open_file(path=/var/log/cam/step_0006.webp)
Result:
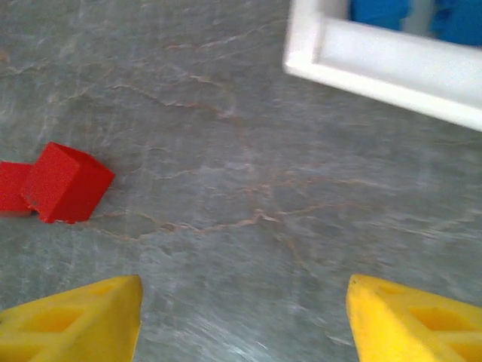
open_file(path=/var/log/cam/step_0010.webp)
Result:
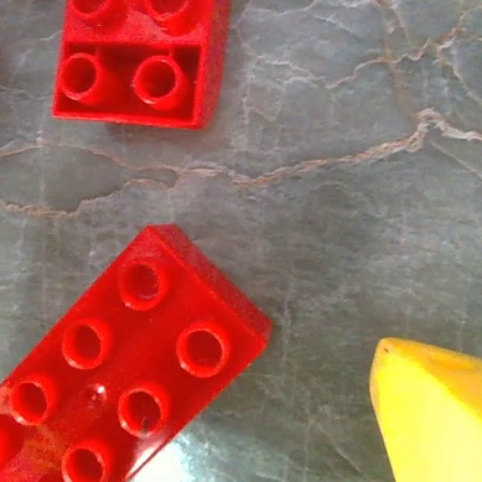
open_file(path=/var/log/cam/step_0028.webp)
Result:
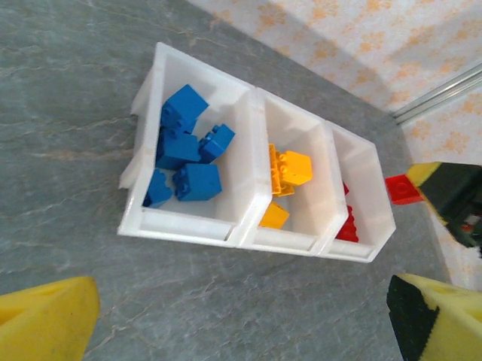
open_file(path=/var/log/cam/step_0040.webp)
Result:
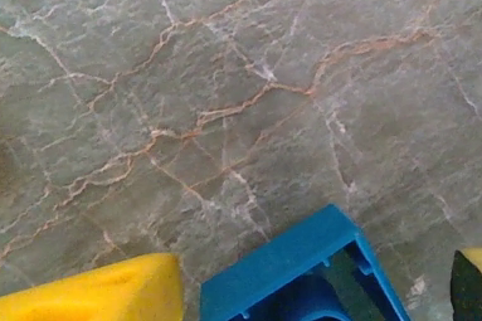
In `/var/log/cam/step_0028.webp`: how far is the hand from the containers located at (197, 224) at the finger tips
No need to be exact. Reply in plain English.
Looks like 7 in.
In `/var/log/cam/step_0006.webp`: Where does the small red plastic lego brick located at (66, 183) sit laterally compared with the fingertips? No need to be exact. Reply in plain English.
For the small red plastic lego brick located at (66, 183): 4 in left.
